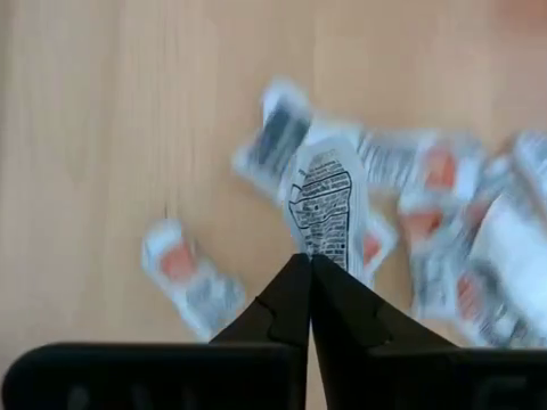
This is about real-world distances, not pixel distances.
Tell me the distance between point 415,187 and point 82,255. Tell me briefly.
About 6.2 in.
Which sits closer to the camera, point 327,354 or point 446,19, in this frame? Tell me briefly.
Point 327,354 is closest.
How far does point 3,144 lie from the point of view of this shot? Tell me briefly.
That's 6.6 in.
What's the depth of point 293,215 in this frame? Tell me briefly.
That's 6.9 in.
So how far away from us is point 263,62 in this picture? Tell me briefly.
Looks like 7.1 in.
